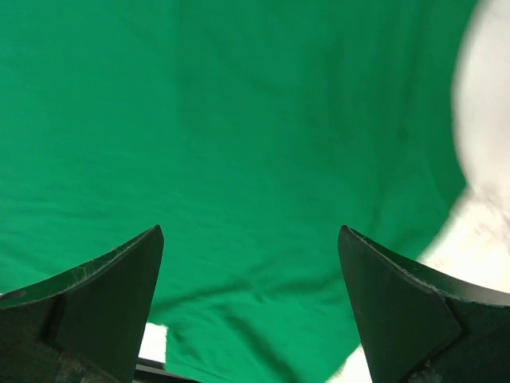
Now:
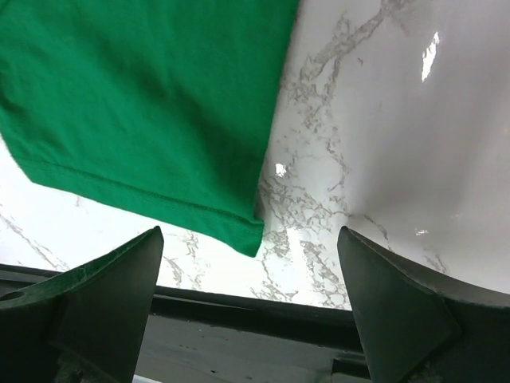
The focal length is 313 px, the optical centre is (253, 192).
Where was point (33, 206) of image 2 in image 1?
hidden
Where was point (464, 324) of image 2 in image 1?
on the gripper
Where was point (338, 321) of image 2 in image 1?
out of view
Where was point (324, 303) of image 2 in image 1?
out of view
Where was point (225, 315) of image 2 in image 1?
out of view
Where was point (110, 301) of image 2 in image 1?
on the gripper
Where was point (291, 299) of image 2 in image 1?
out of view
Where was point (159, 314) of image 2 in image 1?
out of view
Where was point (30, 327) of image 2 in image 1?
on the gripper
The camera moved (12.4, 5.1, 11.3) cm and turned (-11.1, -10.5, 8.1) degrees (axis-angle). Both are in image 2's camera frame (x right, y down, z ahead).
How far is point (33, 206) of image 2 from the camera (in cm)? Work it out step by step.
Same point in image 1: hidden, so can't triangulate
Depth ≈ 24.5 cm
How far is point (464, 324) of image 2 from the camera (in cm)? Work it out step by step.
Same point in image 1: it moves with the camera, so can't triangulate
Depth ≈ 6.1 cm
